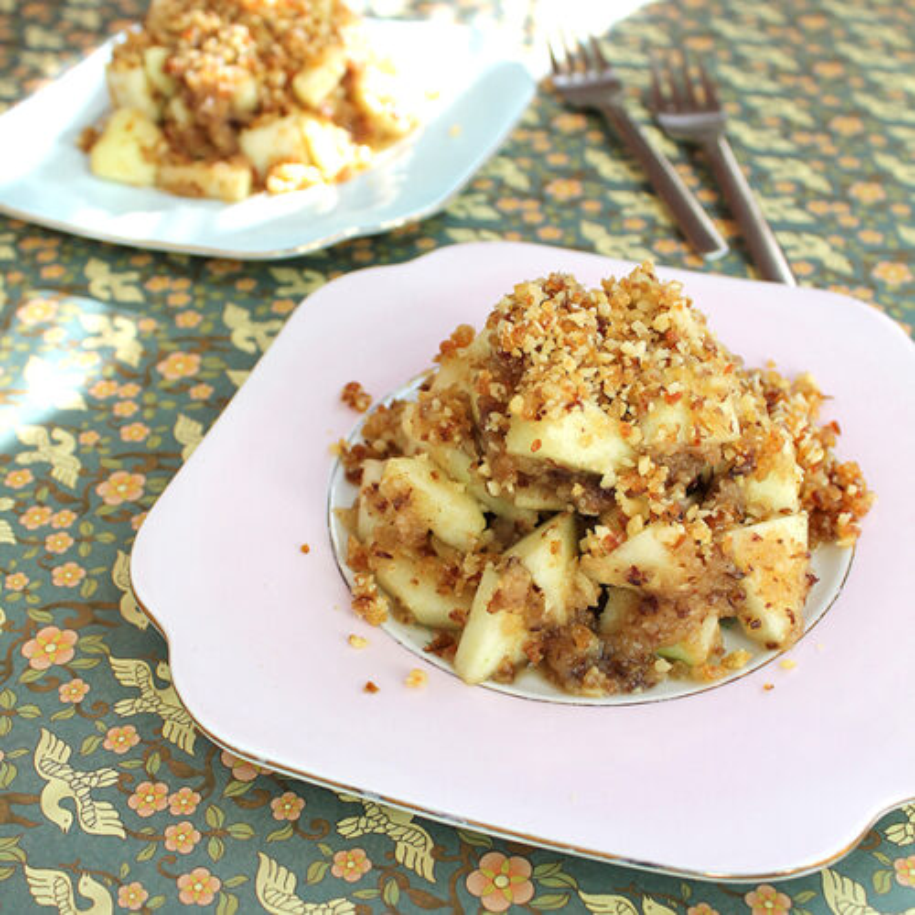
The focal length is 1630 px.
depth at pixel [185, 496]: 371 mm
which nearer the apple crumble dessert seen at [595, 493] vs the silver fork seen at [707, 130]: the apple crumble dessert
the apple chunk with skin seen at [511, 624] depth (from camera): 339 mm
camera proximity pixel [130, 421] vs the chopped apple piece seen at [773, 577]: the chopped apple piece seen at [773, 577]
